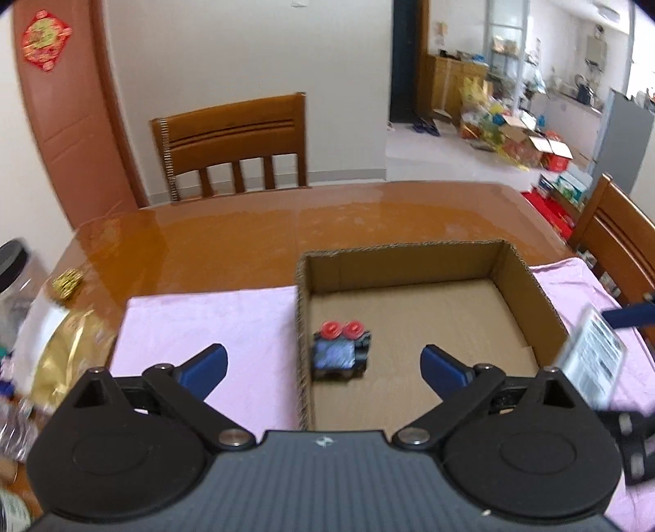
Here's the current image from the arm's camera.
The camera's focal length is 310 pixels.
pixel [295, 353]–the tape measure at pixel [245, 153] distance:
Not in the image
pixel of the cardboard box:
[403, 256]
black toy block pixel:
[341, 352]
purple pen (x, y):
Purple pen not visible
